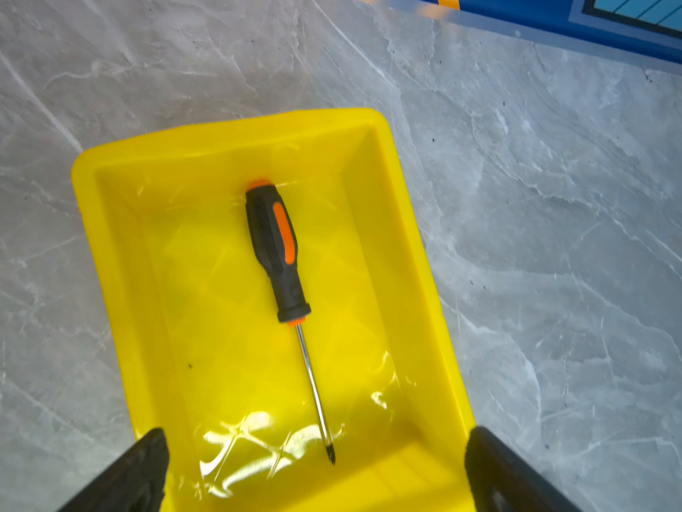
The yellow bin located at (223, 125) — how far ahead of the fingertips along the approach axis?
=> 12.9 cm.
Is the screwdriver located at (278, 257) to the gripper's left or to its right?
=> Left.
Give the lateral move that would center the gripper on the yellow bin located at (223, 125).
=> Left 5.3 cm.
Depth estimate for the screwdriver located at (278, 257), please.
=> 21.8 cm.
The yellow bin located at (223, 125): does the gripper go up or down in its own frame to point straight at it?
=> Up.
